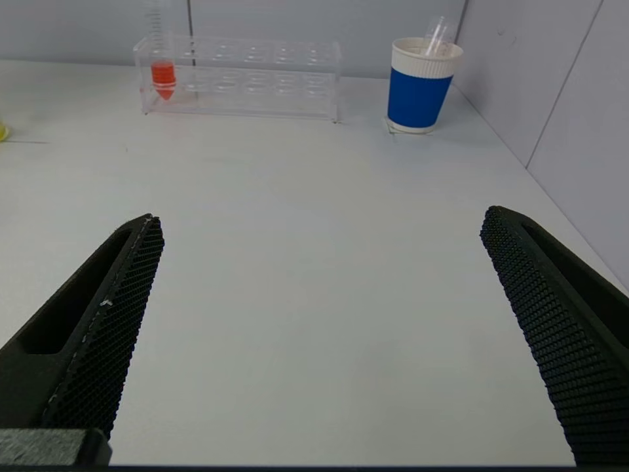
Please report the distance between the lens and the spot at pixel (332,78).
55.4 centimetres from the camera.
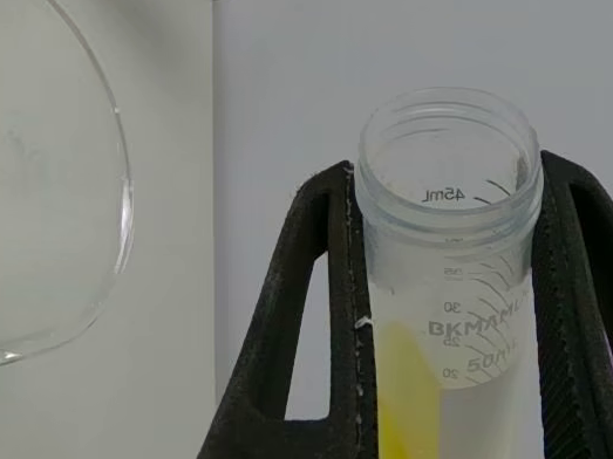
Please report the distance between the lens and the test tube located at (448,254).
11.2 centimetres from the camera.
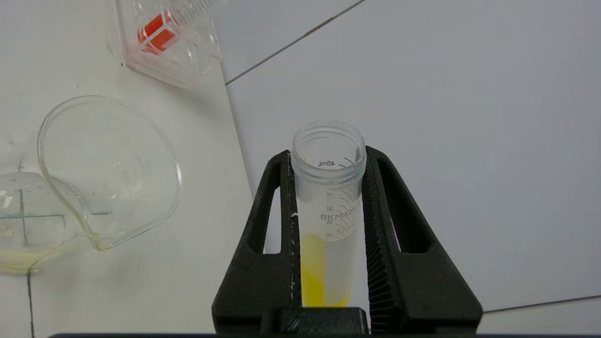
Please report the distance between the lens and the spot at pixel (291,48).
44.4 centimetres from the camera.
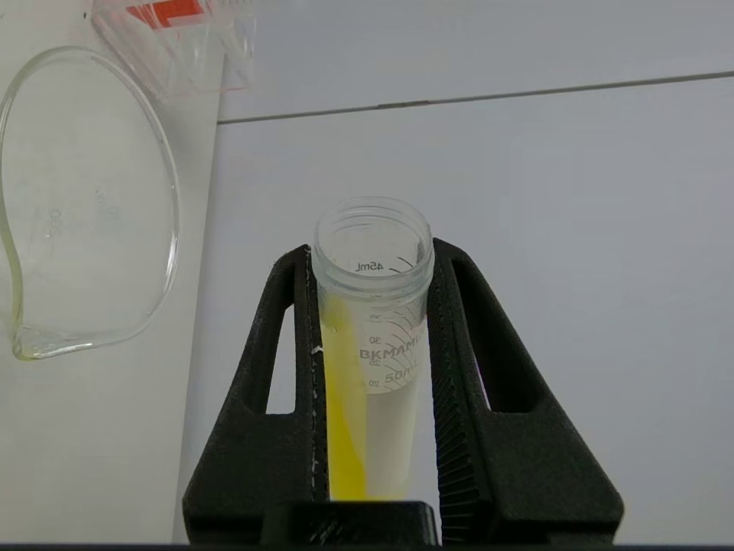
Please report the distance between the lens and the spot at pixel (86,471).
26.2 centimetres from the camera.
